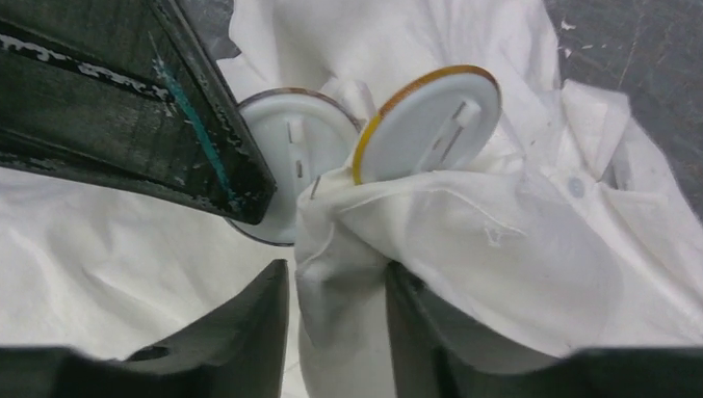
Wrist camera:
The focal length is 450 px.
With the point at 246,220 as zero, what's the depth of the point at 296,347? Roughly is fine.
4 in
Which of these two is further from the camera: the point at 328,131, the point at 276,255?
the point at 276,255
Estimate the true distance between the point at 296,347 and the point at 671,163. Roughly is fine.
11 in
distance from camera to the point at 671,163? Roughly is fine.
12 in
For this image, is the point at 196,70 less than 2 in away from the camera?
no
Looking at this photo, what's the depth of the point at 418,369? Roughly is fine.
3 in
